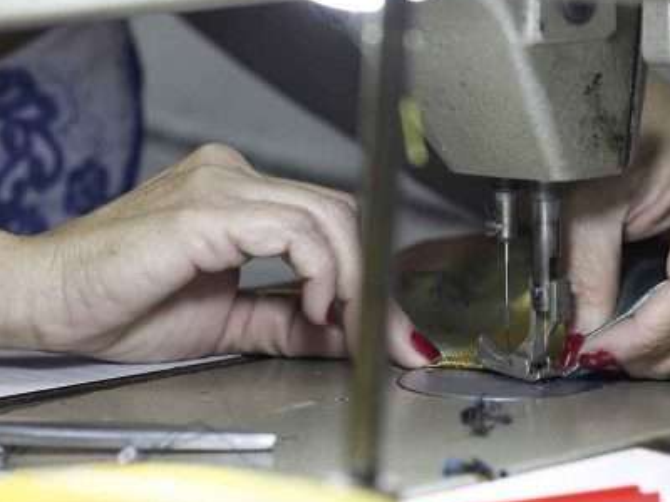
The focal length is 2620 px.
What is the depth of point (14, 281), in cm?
96.8
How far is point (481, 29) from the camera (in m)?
0.831
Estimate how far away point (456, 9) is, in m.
0.834
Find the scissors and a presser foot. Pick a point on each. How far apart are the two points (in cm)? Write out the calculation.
Scissors: at (42, 432), depth ≈ 79.6 cm
Presser foot: at (533, 343), depth ≈ 92.2 cm
Gap across the image ≈ 15.7 cm
Depth gap = 92.2 − 79.6 = 12.6 cm
Total distance = √(gap across the image² + depth gap²) = √(15.7² + 12.6²) = 20.1 cm
